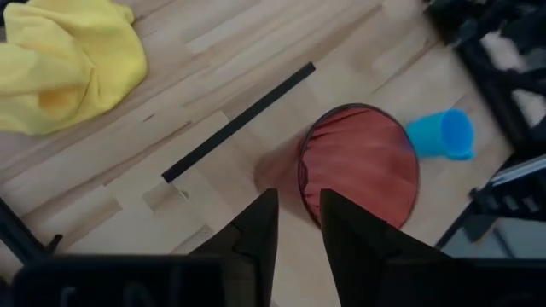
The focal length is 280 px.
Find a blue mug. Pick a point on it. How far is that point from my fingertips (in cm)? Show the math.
Where the fingertips would meet: pixel (300, 204), depth ≈ 11.0 cm
Blue mug: pixel (440, 133), depth ≈ 50.1 cm
Ahead = object depth − fingertip depth = 50.1 − 11.0 = 39.1 cm
Right of the fingertips ≈ 29.2 cm
Down from the fingertips ≈ -6.1 cm
Straight-line distance = √(ahead² + right² + down²) = √(39.1² + 29.2² + (-6.1)²) = 49.2 cm
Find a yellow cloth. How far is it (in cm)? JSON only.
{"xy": [72, 60], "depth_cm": 35.4}
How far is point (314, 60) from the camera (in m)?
0.517
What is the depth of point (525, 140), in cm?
65.9
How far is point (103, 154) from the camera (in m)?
0.394
